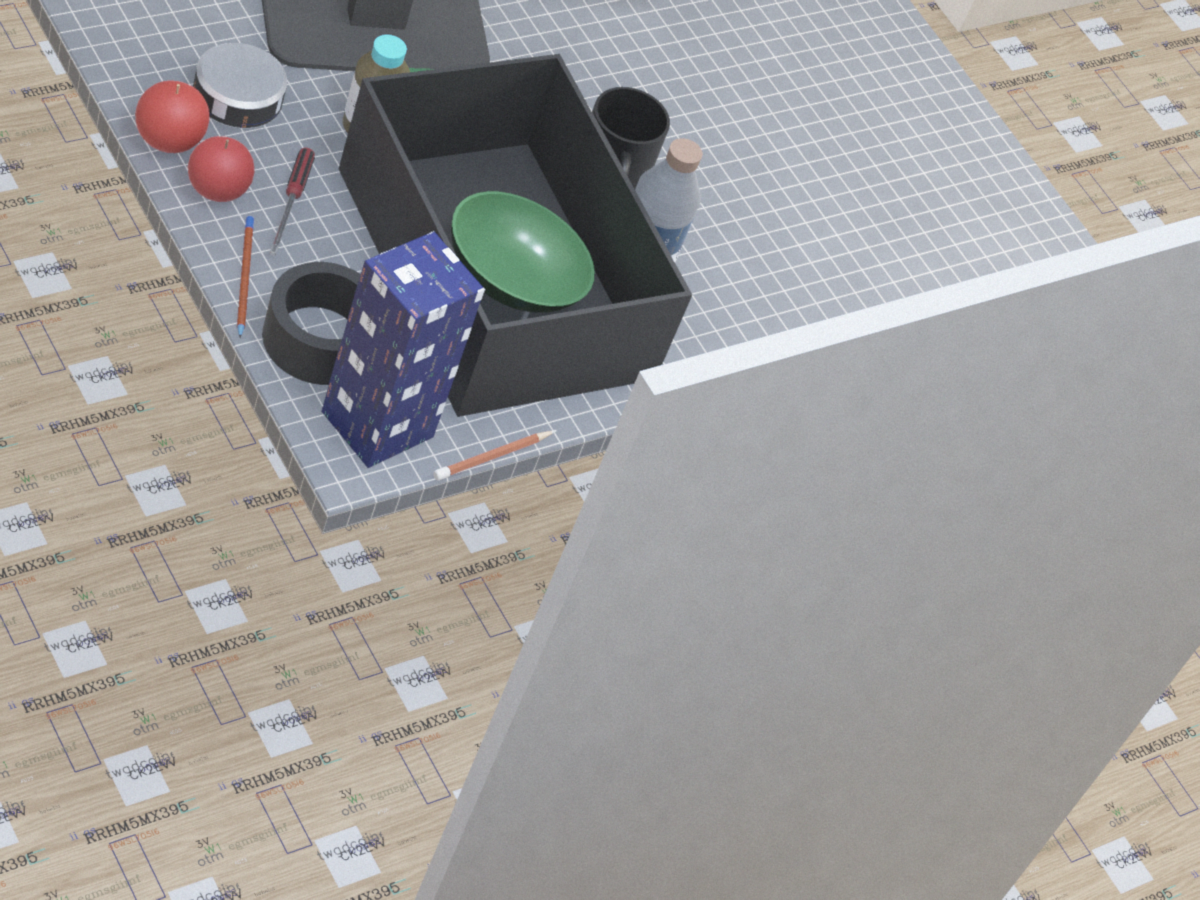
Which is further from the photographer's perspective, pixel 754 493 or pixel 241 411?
pixel 241 411

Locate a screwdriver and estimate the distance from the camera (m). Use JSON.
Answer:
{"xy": [294, 190], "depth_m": 2.447}

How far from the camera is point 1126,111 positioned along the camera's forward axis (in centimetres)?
424.9

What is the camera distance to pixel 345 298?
2370 millimetres

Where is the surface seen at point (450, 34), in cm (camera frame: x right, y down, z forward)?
(-14.7, -40.9, 263.3)

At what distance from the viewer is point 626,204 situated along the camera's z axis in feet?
7.931

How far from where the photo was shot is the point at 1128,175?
4155 mm

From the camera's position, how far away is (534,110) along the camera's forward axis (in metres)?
2.538

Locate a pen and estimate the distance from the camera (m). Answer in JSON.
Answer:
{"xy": [245, 275], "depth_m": 2.377}

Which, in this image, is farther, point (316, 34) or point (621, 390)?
point (316, 34)

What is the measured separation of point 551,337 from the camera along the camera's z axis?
2309mm

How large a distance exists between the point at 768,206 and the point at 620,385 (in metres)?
0.303

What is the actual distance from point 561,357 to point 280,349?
245 mm

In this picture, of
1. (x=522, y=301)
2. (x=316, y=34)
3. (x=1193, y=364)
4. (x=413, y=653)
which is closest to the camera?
(x=1193, y=364)

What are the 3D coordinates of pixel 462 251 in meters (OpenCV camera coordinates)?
(-0.122, -0.177, 2.379)

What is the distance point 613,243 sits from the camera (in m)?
2.454

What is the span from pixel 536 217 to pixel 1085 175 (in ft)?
6.067

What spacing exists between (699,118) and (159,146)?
1.828ft

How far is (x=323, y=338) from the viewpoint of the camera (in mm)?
2302
